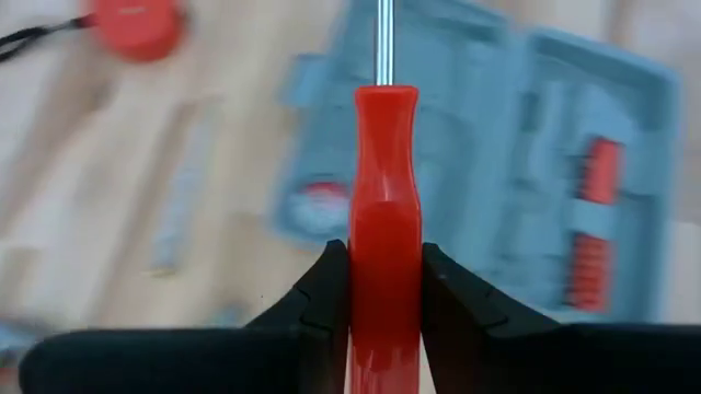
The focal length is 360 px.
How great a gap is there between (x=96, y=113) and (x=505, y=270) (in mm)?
297

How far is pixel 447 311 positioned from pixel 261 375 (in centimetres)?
5.0

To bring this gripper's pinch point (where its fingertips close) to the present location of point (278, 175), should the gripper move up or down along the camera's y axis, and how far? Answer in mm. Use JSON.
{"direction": "up", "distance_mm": 36}

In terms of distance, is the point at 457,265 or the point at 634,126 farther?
the point at 634,126

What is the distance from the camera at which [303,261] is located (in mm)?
235

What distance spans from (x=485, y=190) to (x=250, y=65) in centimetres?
19.4

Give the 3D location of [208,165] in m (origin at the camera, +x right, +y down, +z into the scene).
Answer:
(-0.099, -0.024, 0.243)

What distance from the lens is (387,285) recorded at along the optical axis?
87 mm

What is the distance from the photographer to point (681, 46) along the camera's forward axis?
0.968ft

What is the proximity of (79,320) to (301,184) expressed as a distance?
0.159 meters

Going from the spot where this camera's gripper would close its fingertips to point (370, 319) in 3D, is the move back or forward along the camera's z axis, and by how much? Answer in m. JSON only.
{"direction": "back", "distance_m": 0.022}

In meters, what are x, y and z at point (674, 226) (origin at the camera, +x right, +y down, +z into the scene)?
(0.241, 0.019, 0.263)

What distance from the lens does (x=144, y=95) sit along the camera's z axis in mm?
249

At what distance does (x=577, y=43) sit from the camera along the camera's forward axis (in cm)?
26.4

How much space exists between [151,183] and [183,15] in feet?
0.430

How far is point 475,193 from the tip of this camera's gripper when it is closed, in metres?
0.159

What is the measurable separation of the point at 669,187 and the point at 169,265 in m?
0.348

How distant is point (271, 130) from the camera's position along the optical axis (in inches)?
9.92

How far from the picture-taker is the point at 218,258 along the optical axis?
0.755 ft

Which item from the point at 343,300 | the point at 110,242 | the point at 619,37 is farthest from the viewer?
the point at 619,37

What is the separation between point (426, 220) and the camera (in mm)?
232

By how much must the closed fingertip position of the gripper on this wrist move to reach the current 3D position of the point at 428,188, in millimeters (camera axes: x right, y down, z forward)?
(40, -27, 128)

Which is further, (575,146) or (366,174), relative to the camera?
(575,146)

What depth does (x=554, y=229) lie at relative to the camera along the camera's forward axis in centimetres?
23.9

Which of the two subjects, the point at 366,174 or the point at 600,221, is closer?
the point at 366,174

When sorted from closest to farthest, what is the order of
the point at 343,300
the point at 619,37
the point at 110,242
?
the point at 343,300
the point at 110,242
the point at 619,37

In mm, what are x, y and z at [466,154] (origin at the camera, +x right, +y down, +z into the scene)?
(80, -32, 251)
